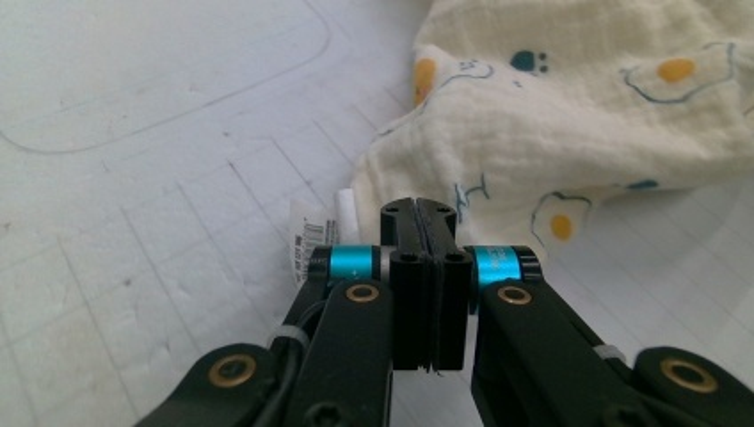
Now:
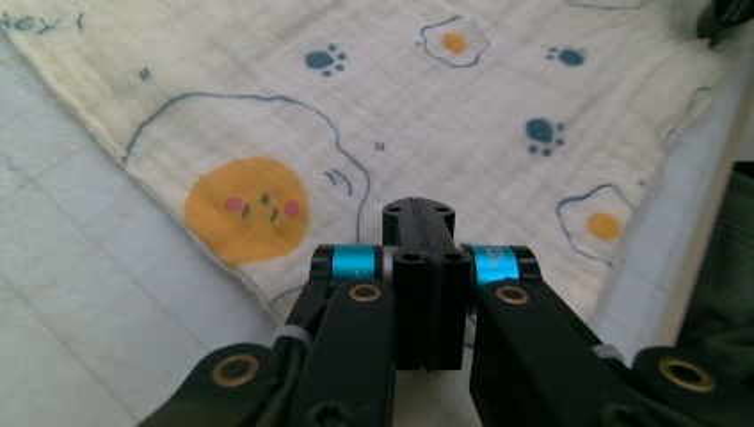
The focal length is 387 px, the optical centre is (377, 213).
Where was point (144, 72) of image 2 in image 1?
hidden
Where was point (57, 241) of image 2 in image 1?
out of view
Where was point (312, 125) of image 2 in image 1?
hidden
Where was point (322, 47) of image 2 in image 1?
hidden
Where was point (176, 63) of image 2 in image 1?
hidden
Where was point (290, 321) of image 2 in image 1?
on the gripper
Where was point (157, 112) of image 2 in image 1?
hidden
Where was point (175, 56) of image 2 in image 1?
hidden
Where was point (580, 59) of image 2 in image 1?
out of view
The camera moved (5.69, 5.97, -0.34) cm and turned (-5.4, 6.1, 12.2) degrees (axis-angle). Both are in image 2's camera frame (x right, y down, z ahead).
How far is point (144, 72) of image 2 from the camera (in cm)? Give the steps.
Same point in image 1: hidden, so can't triangulate
Depth by eye ≈ 13.4 cm
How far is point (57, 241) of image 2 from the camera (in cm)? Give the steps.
Same point in image 1: out of view, so can't triangulate
Depth by eye ≈ 10.5 cm
